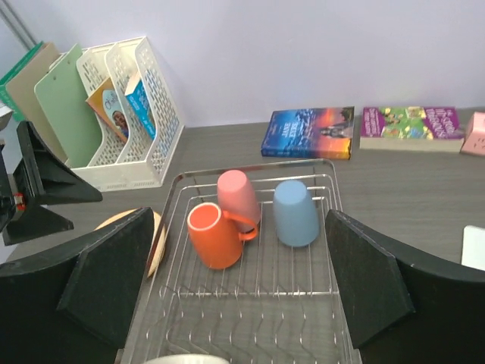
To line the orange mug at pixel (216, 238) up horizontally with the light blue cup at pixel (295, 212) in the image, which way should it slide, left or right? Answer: right
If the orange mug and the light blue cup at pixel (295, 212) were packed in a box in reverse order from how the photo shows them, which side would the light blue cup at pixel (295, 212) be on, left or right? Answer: left
